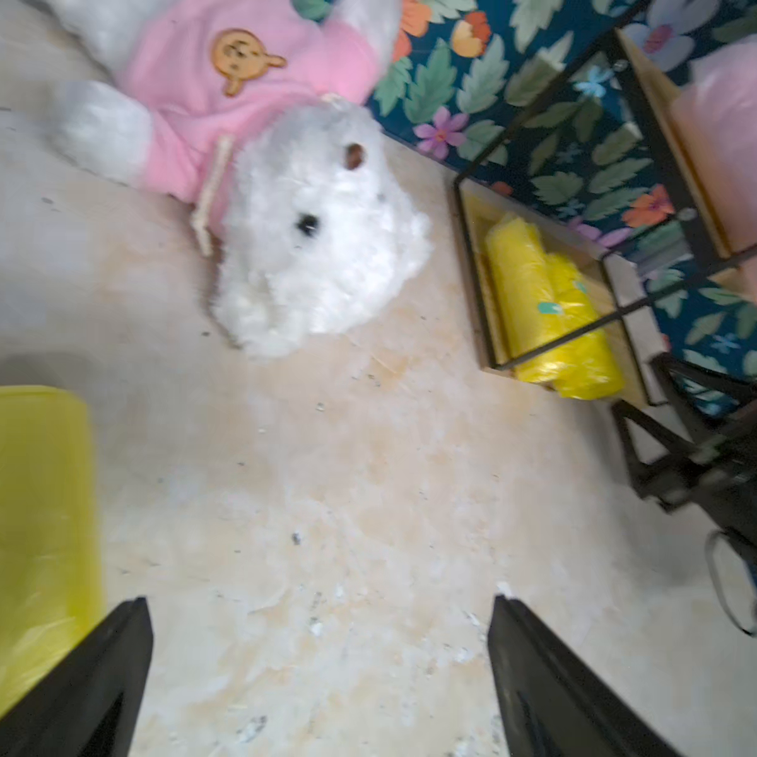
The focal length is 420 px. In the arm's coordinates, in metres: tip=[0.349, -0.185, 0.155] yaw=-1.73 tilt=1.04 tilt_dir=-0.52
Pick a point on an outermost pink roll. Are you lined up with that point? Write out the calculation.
Outermost pink roll: pixel (746, 161)
Going straight down, the gripper lands at: (179, 616)
Gap right in the picture ≈ 0.251 m
Gap up in the picture ≈ 0.227 m
Picture right, in the arm's axes = (cos(yaw), sin(yaw)) = (cos(-1.73), sin(-1.73)) = (-0.159, -0.987)
Picture up, in the arm's axes = (-sin(yaw), cos(yaw)) = (0.987, -0.159)
Move = gap right × picture right + gap up × picture up = 0.251 × (-0.159, -0.987) + 0.227 × (0.987, -0.159) = (0.184, -0.284) m
Goal = tip + move = (0.349, -0.185) + (0.184, -0.284) = (0.533, -0.469) m
Length of the move = √(0.184² + (-0.284)²) = 0.338 m
Lined up (within 0.02 m)? 0.338 ≥ 0.02, so no
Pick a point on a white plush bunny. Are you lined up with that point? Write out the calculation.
White plush bunny: pixel (245, 85)
Going straight down, the gripper lands at: (179, 616)
Gap right in the picture ≈ -0.022 m (measured parallel to the ground, though from here the point appears right of the landing spot)
Gap up in the picture ≈ 0.240 m
Picture right, in the arm's axes = (cos(yaw), sin(yaw)) = (cos(-1.73), sin(-1.73)) = (-0.159, -0.987)
Picture up, in the arm's axes = (-sin(yaw), cos(yaw)) = (0.987, -0.159)
Move = gap right × picture right + gap up × picture up = -0.022 × (-0.159, -0.987) + 0.240 × (0.987, -0.159) = (0.240, -0.016) m
Goal = tip + move = (0.349, -0.185) + (0.240, -0.016) = (0.589, -0.201) m
Length of the move = √(0.240² + (-0.016)²) = 0.241 m
Lined up (within 0.02 m)? 0.241 ≥ 0.02, so no
